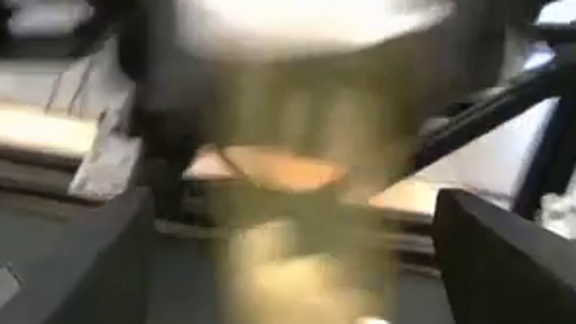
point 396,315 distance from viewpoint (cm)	57.5
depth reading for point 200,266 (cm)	57.1
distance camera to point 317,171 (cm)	8.7
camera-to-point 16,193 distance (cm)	59.6
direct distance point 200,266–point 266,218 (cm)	49.5
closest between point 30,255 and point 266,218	point 266,218
